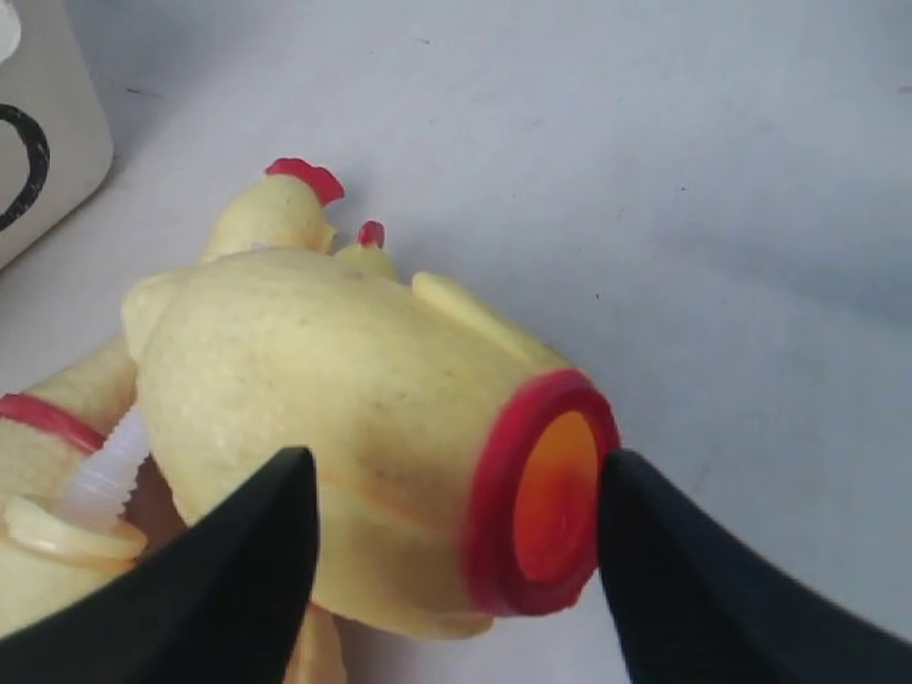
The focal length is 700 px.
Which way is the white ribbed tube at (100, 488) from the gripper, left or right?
Left
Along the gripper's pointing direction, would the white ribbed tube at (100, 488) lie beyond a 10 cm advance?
No
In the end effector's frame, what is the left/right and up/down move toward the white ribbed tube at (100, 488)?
10.4 cm left and 4.8 cm down
